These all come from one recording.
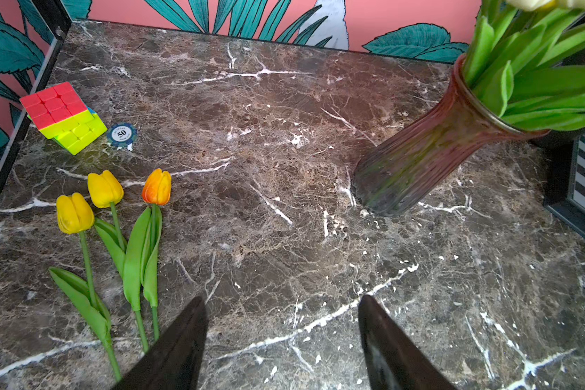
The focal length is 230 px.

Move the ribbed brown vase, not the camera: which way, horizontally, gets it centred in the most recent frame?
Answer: left
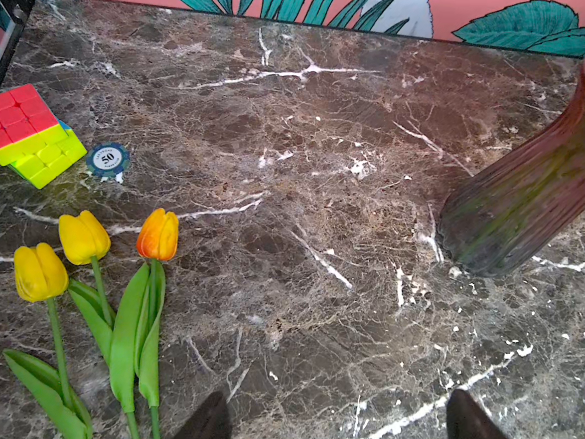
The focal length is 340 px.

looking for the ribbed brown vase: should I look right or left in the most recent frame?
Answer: right
